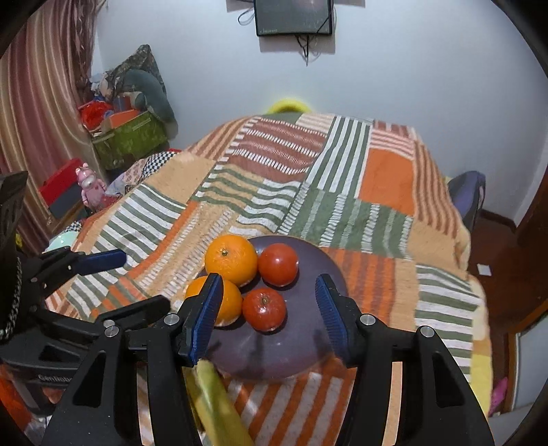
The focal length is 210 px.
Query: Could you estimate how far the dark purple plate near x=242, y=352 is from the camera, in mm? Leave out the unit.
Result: 198
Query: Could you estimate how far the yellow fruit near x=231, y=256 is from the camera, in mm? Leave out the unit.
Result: 235
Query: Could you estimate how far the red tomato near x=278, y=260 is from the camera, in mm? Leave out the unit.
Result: 235
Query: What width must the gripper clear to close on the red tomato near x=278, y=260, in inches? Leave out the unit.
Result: 1.8
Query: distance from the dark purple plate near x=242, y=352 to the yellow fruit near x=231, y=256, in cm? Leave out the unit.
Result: 10.8
